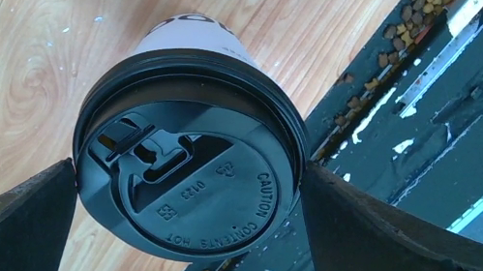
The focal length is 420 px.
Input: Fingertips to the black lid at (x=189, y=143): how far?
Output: 0.4 in
